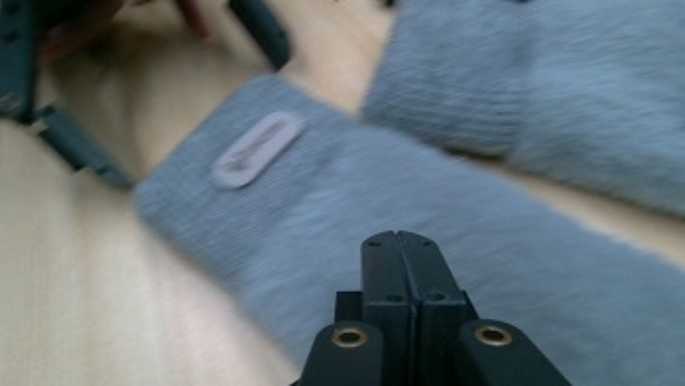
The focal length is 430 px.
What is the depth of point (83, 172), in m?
0.19
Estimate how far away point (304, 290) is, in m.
0.14
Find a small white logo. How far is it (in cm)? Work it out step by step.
Location: (256, 148)
Opposite edges: (221, 185), (292, 114)
Apparent size = sqrt((292 - 221)**2 + (185 - 114)**2) = 100 px
Actual size ~ 4.3 cm
Depth = focal length * actual size / apparent size = 430 * 4.3 / 100 = 18.5 cm
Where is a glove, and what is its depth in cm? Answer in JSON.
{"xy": [636, 329], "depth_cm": 11.0}
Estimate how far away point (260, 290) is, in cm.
14.8
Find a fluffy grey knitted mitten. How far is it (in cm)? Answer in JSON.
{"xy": [607, 91], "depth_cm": 15.9}
